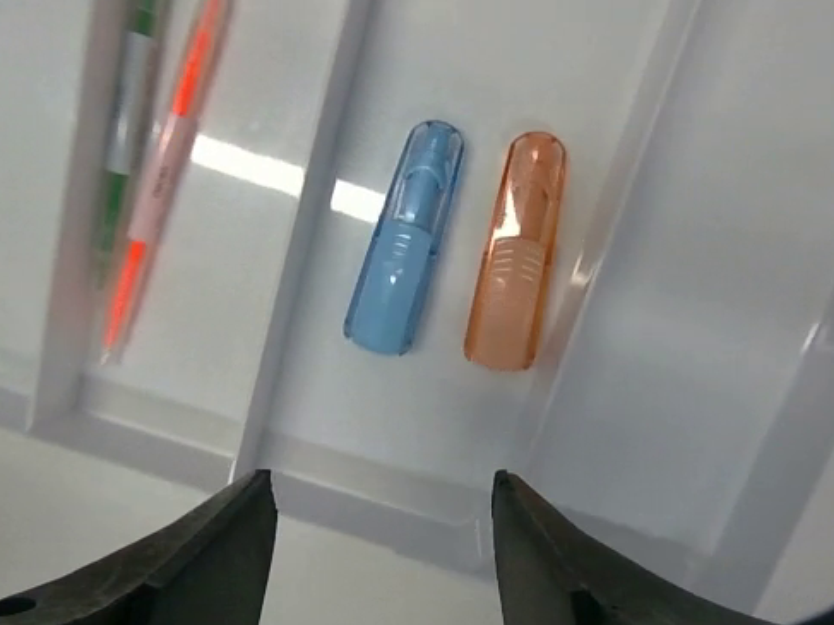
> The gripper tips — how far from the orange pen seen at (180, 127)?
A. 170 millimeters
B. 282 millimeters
A.
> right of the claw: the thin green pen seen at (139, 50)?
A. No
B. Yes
A.
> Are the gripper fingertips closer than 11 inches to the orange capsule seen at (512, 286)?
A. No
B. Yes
B.
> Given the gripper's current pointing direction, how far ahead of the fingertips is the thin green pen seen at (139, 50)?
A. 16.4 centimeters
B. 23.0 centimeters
A.
